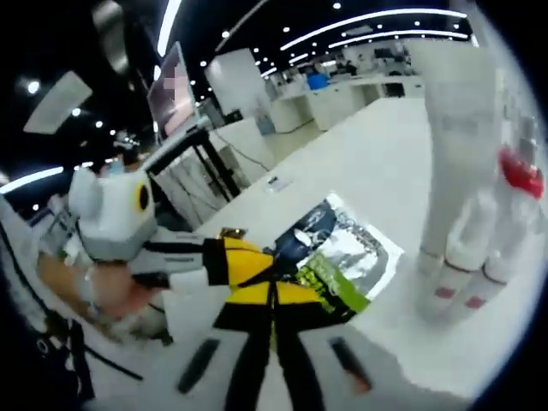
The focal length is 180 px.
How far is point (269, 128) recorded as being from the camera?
148.91 inches

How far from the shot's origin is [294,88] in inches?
104.88

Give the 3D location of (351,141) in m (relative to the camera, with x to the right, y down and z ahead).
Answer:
(0.191, -0.156, 0.397)

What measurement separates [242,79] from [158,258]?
4.395 meters

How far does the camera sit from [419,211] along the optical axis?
171mm

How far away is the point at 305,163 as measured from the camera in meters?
0.395

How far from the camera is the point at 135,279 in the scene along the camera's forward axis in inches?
3.77

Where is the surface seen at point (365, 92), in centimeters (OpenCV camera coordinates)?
(136.3, -167.9, 205.7)

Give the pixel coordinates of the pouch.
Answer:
[342,250]

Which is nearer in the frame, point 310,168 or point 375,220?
point 375,220

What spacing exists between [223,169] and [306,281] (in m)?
0.558

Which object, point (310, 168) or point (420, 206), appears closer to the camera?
point (420, 206)

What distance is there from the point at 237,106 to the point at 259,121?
0.642 metres

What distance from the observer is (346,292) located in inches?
5.65

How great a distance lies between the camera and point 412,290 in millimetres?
113

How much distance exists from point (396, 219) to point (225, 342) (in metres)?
0.215

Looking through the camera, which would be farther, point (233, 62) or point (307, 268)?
point (233, 62)

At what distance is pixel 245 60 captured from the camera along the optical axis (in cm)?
318.4
